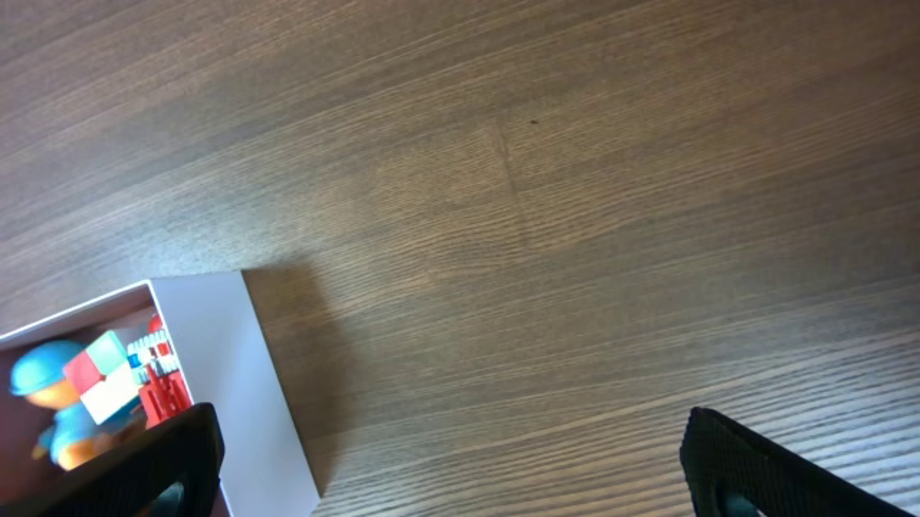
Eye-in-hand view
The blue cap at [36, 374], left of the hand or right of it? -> left
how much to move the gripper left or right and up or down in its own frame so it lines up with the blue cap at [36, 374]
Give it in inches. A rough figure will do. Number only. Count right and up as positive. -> [-12, -6]
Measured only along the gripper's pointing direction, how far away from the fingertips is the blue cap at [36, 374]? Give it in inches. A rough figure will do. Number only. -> 8
